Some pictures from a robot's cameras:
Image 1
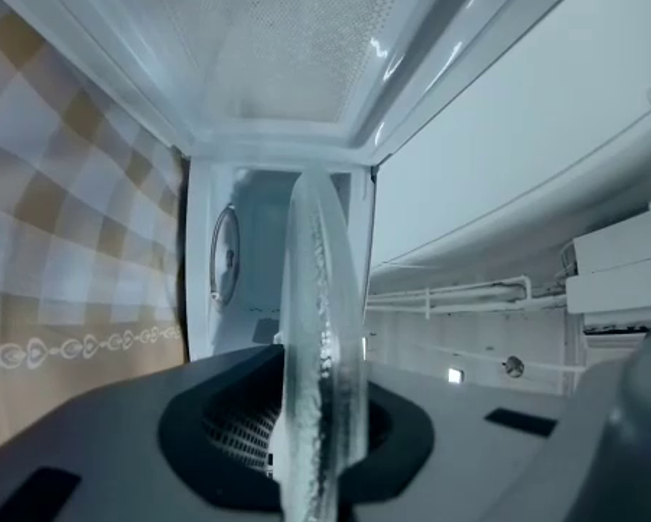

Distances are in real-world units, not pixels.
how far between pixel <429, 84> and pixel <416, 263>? 287.6 centimetres.
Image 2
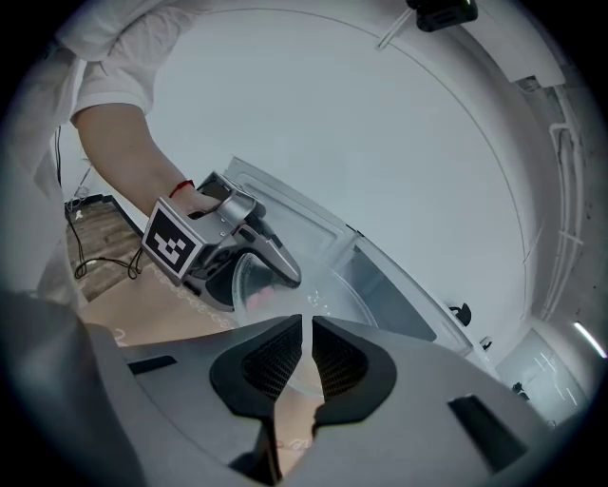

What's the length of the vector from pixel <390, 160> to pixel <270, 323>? 71.8 centimetres.
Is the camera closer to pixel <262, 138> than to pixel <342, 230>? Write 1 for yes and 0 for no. 0
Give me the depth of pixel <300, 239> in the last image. 36.0 centimetres.
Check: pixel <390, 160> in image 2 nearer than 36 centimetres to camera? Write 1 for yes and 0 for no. 0
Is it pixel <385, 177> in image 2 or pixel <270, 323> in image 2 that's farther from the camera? Pixel <385, 177> in image 2.
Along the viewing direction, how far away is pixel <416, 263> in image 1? 275.9 centimetres.
